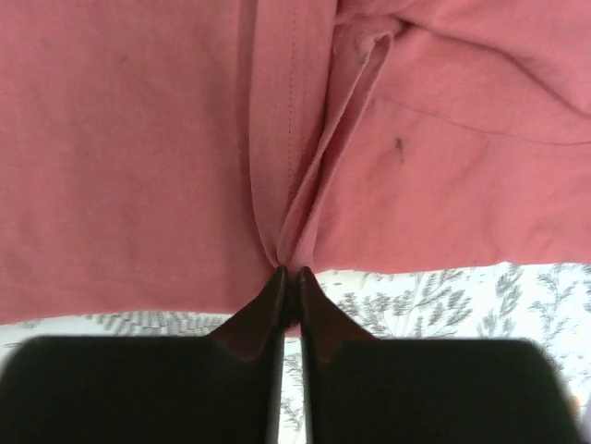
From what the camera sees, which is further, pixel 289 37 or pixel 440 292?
pixel 440 292

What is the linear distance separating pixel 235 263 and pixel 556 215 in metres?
0.215

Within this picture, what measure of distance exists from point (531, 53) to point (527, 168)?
0.073 metres

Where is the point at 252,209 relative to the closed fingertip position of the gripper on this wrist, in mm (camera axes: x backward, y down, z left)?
(-18, -27, 19)

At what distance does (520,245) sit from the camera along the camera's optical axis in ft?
0.780

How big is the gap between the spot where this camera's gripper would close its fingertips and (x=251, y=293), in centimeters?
3.5

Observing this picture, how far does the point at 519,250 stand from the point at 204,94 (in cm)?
21.6

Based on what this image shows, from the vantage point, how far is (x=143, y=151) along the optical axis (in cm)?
15.6

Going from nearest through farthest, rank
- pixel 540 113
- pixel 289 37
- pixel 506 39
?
1. pixel 289 37
2. pixel 506 39
3. pixel 540 113

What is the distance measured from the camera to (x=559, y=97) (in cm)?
20.3

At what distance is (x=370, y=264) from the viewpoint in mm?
205

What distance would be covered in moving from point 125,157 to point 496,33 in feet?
0.590

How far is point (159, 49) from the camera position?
146 millimetres

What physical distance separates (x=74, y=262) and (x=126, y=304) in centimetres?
3.0

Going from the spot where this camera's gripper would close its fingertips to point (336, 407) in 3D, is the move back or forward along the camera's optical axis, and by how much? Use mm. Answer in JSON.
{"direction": "back", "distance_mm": 117}

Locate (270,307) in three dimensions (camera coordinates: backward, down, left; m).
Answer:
(-0.098, 0.022, 0.007)

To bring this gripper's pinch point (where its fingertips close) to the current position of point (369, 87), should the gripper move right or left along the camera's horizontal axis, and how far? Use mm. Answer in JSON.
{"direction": "right", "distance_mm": 32}

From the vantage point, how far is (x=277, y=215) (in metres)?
0.155

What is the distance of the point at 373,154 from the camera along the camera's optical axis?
0.190 metres

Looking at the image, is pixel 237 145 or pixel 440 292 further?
pixel 440 292

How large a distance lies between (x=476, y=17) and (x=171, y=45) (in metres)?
0.137

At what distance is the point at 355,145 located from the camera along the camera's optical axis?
0.182 m

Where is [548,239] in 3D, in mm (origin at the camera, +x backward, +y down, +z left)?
(-242, 9, -171)

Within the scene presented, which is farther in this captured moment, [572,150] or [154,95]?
[572,150]

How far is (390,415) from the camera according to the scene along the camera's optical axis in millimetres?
30

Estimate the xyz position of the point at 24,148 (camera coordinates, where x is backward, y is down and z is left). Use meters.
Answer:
(-0.145, -0.031, 0.110)

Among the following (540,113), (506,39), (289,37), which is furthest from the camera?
(540,113)
